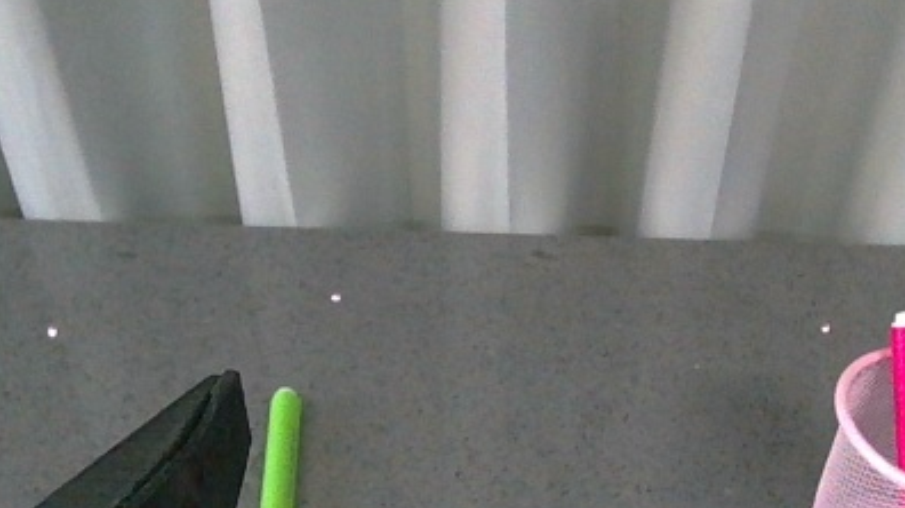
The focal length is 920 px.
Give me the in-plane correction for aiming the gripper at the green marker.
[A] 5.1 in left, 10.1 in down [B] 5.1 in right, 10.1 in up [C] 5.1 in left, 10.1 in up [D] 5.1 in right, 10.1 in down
[A]

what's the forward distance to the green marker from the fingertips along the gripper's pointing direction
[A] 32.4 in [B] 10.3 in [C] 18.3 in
[B]

